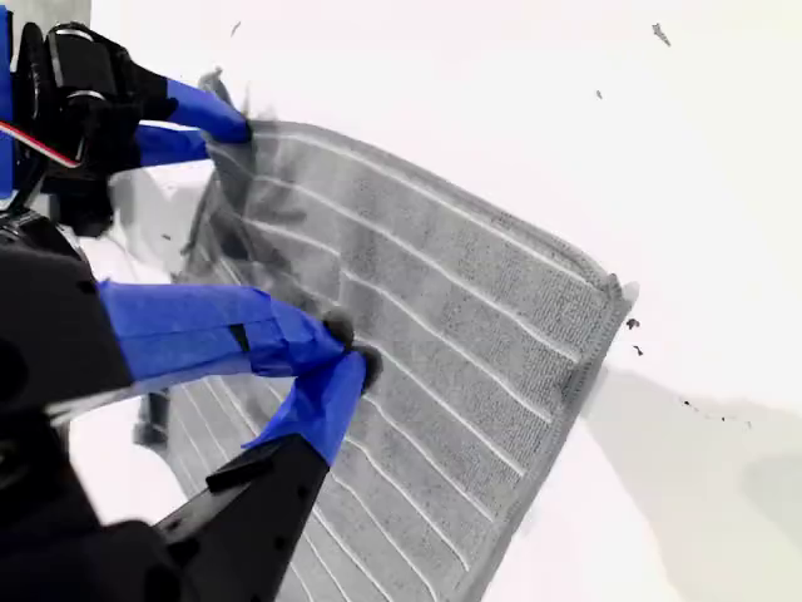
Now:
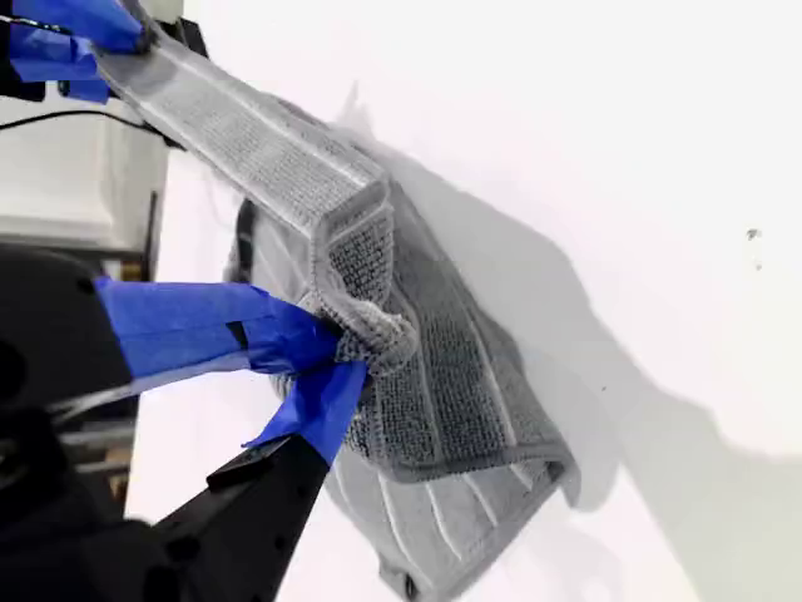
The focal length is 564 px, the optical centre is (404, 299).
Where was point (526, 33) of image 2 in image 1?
[418, 140]
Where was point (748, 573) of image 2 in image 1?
out of view
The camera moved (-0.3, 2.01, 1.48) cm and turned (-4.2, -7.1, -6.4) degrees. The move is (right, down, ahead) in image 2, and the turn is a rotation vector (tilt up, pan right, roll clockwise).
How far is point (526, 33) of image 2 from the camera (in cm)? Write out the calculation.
In image 1: (418, 140)
Lens distortion: small
Without the rotation = (418, 140) rotated by (4.2, 7.1, 6.4) degrees = (510, 99)
Disparity in y = 99 - 33 = 66 px
Pixels from centre = 99 - 299 = -200 px
Depth = (focal length * move down - pixels from centre * move ahead) / disparity = (564 * 2.01 - (-200) * 1.48) / 66 = (1133.64 - (-296)) / 66 = 1429.64 / 66 = 21.7 cm
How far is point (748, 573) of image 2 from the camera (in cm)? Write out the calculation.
In image 1: out of view, so can't triangulate
Depth by eye: about 15.2 cm
